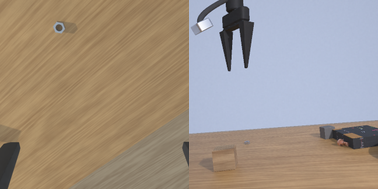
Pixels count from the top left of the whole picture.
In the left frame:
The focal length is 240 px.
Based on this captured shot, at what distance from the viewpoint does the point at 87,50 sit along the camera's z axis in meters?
0.316

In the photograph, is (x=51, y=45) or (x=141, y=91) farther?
(x=141, y=91)

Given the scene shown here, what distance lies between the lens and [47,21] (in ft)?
0.970

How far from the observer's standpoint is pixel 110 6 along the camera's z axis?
11.38 inches

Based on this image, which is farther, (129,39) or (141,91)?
(141,91)

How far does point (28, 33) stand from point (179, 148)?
118.6 centimetres

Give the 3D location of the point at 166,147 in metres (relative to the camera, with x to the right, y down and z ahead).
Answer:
(0.391, 0.288, 1.284)

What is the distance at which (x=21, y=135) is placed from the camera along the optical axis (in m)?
0.381

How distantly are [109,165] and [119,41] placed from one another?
3.700ft

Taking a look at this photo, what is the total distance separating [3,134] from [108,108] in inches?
6.78

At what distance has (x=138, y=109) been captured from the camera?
362 mm

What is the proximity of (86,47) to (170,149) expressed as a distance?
1.127 metres

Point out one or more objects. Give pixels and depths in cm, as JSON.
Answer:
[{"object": "nut", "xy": [57, 30], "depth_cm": 29.7}]

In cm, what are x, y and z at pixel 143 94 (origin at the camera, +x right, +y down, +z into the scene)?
(7.2, 0.0, 34.9)

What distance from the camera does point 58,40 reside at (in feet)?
1.010

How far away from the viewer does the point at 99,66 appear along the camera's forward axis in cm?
32.7

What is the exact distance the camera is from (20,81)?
335mm
